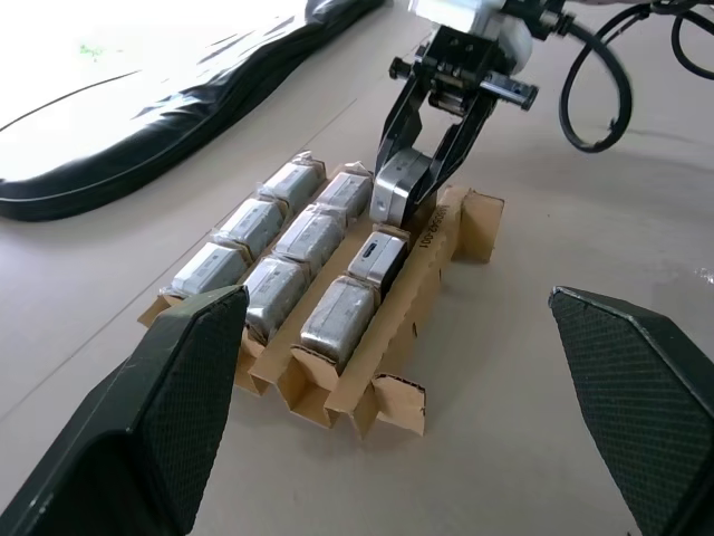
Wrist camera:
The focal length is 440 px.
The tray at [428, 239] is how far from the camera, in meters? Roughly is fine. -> Close to 0.27 meters.
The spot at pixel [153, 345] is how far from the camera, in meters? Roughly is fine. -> Close to 0.07 meters.
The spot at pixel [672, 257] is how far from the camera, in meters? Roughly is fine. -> Close to 0.28 meters.
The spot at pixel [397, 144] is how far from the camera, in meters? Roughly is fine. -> Close to 0.26 meters.
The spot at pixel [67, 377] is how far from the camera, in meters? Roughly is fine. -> Close to 0.26 meters.
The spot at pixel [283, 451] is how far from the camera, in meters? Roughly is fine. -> Close to 0.22 meters.
